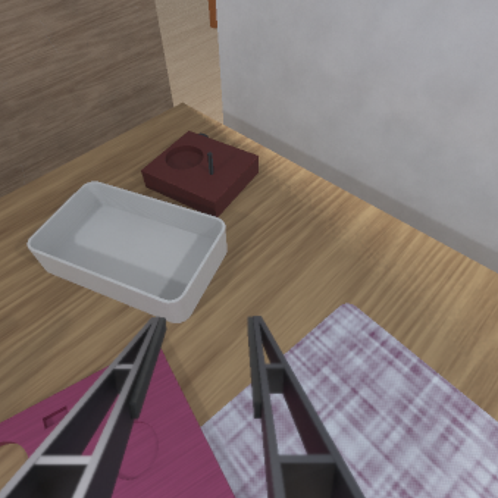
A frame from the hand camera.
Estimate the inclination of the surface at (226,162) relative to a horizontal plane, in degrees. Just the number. 0
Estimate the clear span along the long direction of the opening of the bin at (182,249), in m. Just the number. 0.16
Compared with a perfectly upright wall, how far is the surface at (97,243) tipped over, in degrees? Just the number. 90
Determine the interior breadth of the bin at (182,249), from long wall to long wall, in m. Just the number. 0.10
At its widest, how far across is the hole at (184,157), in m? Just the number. 0.04
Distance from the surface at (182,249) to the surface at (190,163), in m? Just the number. 0.12
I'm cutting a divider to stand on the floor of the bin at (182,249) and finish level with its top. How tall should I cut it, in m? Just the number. 0.03
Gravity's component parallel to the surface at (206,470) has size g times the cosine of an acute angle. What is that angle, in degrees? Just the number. 90
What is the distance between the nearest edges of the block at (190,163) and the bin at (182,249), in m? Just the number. 0.03
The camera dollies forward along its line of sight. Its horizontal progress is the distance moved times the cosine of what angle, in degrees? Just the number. 51
